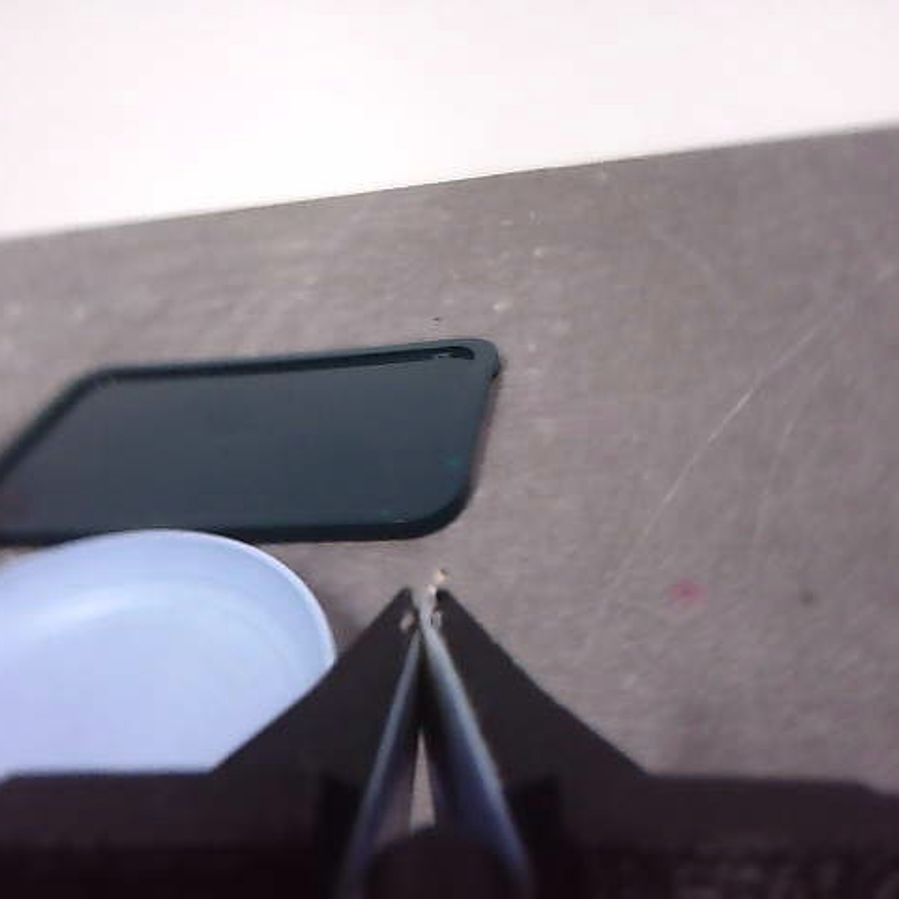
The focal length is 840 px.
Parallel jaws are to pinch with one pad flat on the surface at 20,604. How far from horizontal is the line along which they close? 31°
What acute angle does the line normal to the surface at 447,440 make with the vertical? 3°
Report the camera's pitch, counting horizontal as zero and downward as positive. 33°
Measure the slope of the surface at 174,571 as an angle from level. 61°
